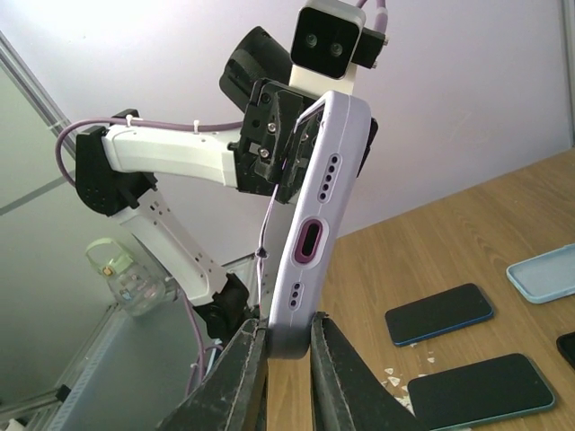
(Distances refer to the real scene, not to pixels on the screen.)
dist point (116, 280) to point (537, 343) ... 87.7 centimetres
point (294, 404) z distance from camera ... 51.0 centimetres
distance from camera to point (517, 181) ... 70.2 centimetres
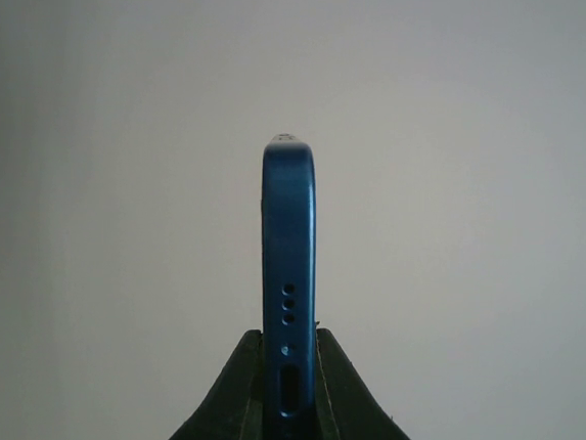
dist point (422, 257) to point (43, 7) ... 58.2 centimetres
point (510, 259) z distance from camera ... 52.2 centimetres
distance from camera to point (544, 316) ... 53.0 centimetres
